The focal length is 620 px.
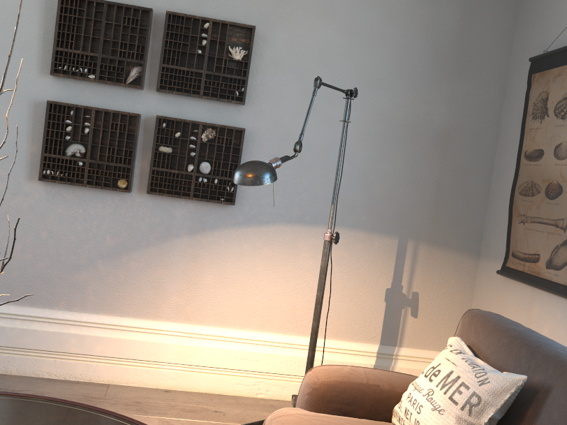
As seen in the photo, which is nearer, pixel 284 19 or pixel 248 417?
pixel 248 417

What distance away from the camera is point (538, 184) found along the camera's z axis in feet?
9.76

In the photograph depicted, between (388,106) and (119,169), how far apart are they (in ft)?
4.93

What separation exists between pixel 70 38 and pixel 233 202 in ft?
3.87

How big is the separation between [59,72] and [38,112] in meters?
0.23

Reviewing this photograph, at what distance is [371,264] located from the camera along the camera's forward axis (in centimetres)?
349

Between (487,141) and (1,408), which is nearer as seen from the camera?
(1,408)

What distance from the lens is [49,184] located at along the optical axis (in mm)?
3225

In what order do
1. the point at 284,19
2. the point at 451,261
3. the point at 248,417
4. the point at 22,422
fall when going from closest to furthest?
the point at 22,422
the point at 248,417
the point at 284,19
the point at 451,261

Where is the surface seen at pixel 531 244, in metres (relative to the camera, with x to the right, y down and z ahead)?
(1.19, 0.15, 2.99)

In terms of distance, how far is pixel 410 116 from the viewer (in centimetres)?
345

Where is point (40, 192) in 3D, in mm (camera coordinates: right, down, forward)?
(-1268, -102, 3221)

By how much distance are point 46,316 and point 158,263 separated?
64 cm

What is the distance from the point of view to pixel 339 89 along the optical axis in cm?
251

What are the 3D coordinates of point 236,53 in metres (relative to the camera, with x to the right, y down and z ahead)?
(-0.25, -0.84, 3.25)

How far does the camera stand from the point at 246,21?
3.30m

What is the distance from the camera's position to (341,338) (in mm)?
3495

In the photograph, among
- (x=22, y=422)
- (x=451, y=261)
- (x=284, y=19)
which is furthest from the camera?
(x=451, y=261)

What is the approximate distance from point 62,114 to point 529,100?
2.37 metres

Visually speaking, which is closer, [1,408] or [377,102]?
[1,408]

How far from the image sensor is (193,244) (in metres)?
3.35

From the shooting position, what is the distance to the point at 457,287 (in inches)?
140

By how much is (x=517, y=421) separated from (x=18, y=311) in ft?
8.24
